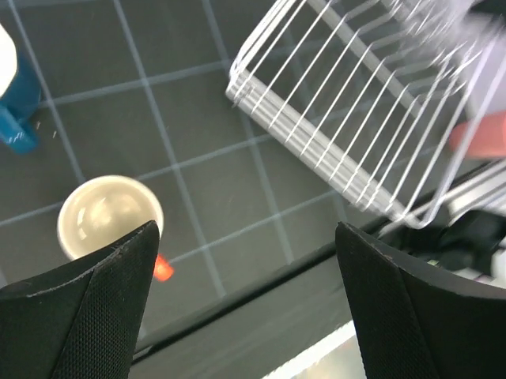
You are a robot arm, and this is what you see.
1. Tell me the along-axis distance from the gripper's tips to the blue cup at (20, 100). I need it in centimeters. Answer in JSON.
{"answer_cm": 14.5}
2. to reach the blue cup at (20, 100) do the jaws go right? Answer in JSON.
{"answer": false}
